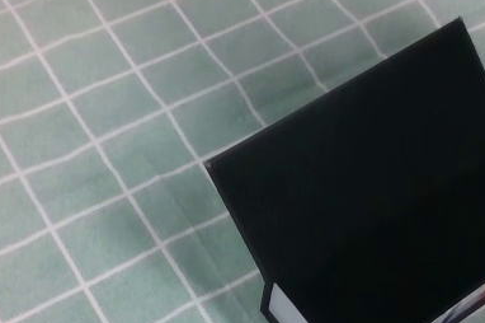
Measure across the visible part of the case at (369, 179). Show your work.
Actual size: about 13.5 cm
Endpoints: (316, 99), (463, 317)
Apparent size = sqrt((463 - 316)^2 + (317 - 99)^2) = 263 px
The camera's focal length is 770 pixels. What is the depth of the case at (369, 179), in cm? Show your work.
Distance from the camera = focal length * actual size / apparent size = 770 * 13.5 / 263 = 39.5 cm
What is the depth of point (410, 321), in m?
0.377
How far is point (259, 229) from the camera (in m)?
0.375
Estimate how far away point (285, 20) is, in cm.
50.2
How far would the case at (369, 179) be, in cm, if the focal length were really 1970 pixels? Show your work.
Distance from the camera = focal length * actual size / apparent size = 1970 * 13.5 / 263 = 101.1 cm
